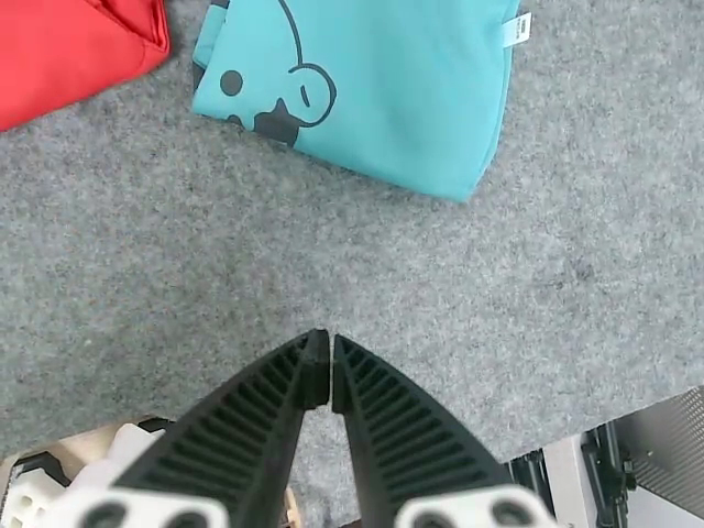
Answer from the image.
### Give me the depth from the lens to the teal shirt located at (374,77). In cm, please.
23.9 cm

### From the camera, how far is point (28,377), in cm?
23.0 cm

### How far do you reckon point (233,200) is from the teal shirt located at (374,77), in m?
0.092 m

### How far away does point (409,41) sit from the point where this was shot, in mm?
241 mm

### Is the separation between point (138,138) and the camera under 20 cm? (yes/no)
No

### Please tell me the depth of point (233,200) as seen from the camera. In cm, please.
25.0 cm

